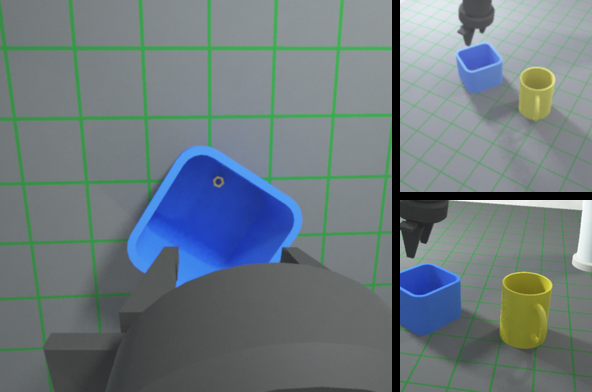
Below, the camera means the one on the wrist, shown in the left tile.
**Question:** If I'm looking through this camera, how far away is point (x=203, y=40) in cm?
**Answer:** 24.1 cm

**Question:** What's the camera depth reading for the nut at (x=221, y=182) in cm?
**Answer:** 25.7 cm

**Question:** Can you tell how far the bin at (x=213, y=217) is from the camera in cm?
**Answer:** 26.8 cm

